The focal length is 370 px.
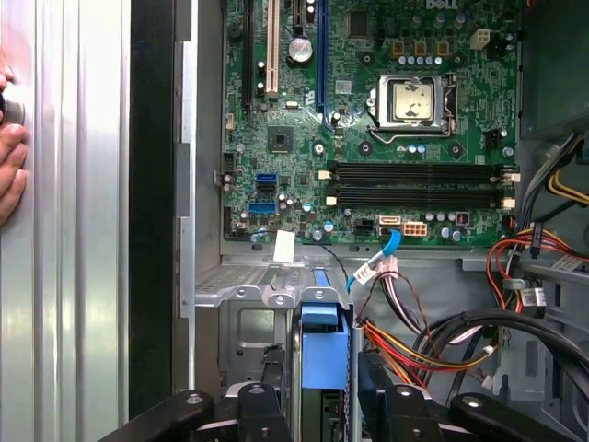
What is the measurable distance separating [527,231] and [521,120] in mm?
102

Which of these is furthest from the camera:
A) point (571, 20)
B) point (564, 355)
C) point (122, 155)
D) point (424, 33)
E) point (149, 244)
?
point (122, 155)

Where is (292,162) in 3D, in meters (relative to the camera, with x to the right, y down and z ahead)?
(-0.002, -0.053, 0.309)

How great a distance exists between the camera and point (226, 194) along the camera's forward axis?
31.0cm

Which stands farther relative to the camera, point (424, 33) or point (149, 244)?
point (424, 33)

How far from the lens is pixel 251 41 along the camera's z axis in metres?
0.302

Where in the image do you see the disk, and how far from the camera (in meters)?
[325,341], 0.170 meters

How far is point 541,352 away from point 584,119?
16.8cm

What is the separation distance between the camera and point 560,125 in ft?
0.890

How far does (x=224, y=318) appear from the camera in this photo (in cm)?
32.7

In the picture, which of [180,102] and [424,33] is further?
[424,33]

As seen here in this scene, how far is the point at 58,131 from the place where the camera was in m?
0.331

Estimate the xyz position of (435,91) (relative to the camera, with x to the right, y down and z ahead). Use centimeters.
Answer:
(11.8, -11.1, 30.1)

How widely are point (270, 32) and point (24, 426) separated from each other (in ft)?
1.370

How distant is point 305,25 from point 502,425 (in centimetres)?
30.8

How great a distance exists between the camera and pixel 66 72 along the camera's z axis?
330 millimetres

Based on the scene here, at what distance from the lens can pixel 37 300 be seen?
13.14 inches

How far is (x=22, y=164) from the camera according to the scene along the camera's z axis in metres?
0.331
